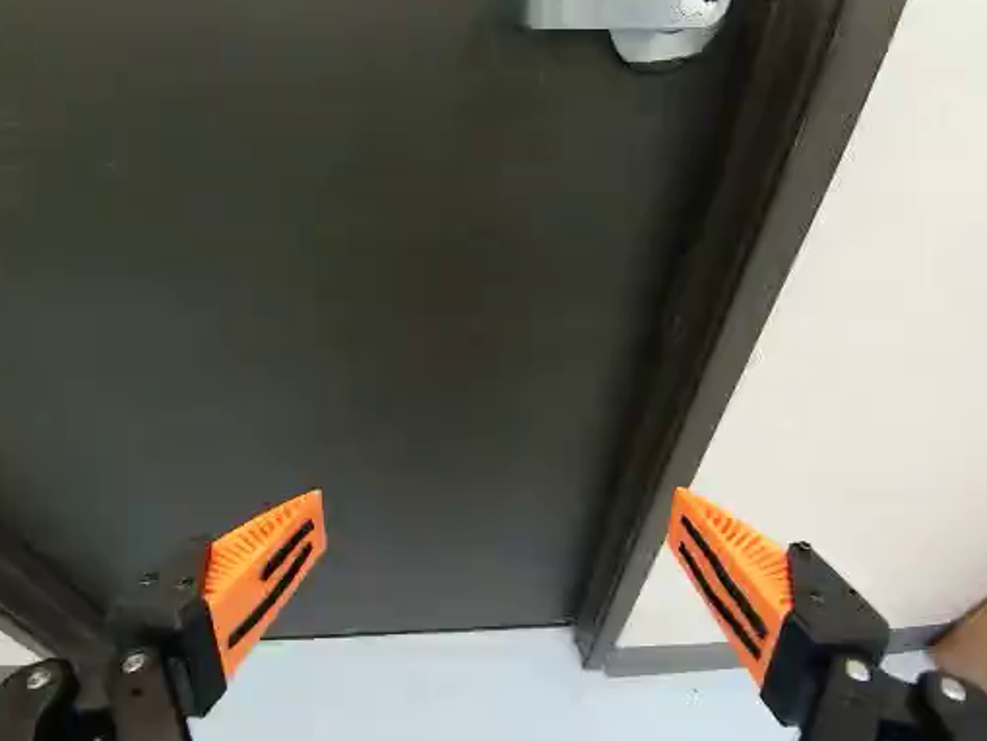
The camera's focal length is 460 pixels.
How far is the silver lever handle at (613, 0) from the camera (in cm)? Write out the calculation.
Physical span ~ 12.3 cm
Opposite edges: (526, 0), (730, 0)
Span in pixels = 730 - 526 = 204 px
Distance = focal length * physical span / span in pixels = 460 * 12.3 / 204 = 27.7 cm
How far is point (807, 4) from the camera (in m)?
0.283
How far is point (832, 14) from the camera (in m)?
0.270
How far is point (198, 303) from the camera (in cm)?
45.9
